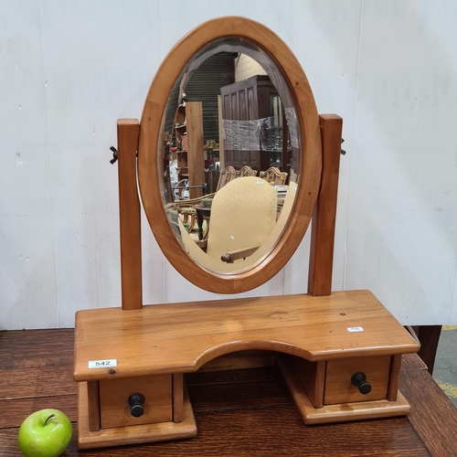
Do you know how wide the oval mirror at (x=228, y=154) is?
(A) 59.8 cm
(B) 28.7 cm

B

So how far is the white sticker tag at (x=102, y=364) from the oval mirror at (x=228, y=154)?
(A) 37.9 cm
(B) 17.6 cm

A

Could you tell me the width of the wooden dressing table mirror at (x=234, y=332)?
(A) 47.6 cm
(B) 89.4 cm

A

